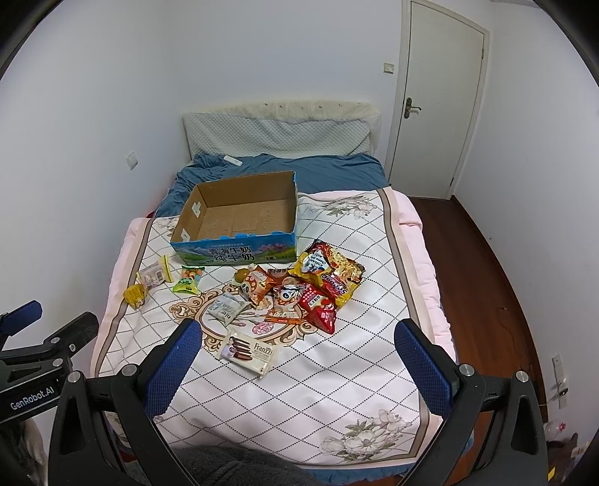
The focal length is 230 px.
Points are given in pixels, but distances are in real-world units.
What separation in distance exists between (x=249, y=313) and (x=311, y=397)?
0.24 meters

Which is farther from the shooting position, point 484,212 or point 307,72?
point 484,212

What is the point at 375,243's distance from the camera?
591 mm

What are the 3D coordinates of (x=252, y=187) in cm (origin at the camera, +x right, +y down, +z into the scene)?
(-14.1, -21.3, 71.3)

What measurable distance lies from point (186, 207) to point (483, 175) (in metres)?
2.34

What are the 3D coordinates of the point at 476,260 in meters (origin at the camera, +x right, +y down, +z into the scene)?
(1.560, 0.049, 1.575)

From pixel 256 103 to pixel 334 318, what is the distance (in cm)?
163.8

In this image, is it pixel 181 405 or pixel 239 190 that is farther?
pixel 239 190

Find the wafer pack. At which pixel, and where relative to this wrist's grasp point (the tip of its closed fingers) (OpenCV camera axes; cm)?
(248, 351), offset (-10.1, 16.7, 31.9)

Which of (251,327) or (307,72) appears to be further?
(307,72)

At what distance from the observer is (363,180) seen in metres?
1.45

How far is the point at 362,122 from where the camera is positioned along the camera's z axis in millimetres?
1524

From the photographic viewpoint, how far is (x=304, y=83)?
1.38 m

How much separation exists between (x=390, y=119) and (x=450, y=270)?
1.31 metres

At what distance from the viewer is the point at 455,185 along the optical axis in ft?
6.47

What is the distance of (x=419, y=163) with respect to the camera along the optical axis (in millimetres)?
1844

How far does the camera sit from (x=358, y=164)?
5.169 feet

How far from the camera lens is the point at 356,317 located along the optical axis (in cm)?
48.5
